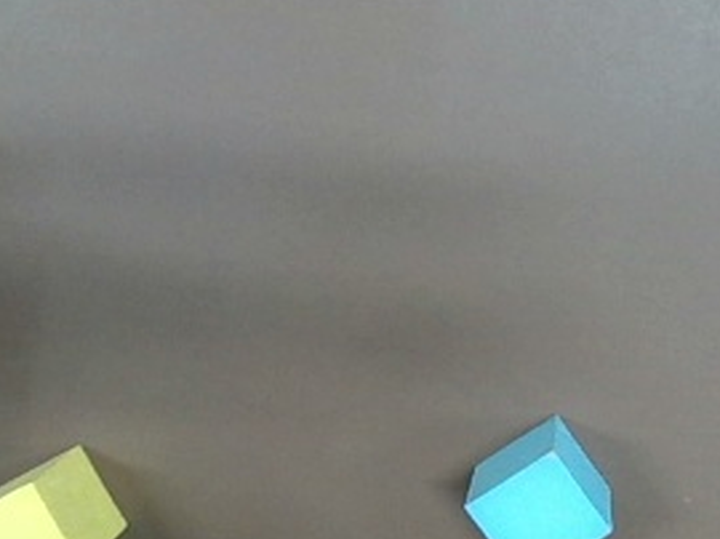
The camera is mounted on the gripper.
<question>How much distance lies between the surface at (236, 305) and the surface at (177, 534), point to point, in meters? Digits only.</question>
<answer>0.155</answer>
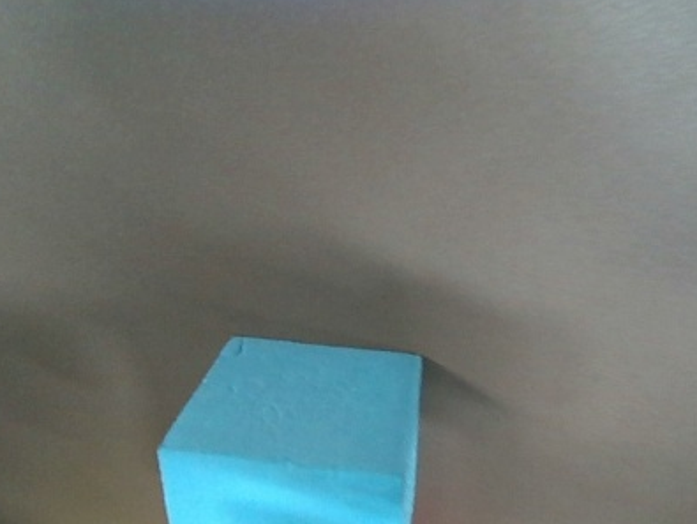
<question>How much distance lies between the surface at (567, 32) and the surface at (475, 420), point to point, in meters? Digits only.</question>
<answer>0.118</answer>
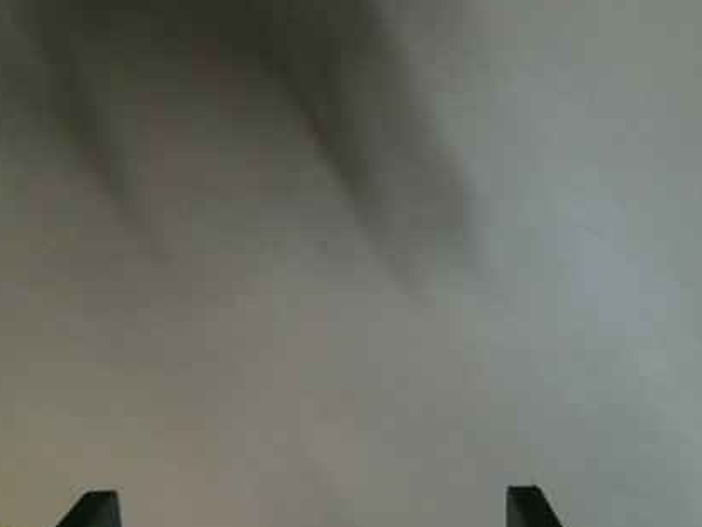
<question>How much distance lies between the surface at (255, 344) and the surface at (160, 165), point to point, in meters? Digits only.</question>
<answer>0.085</answer>
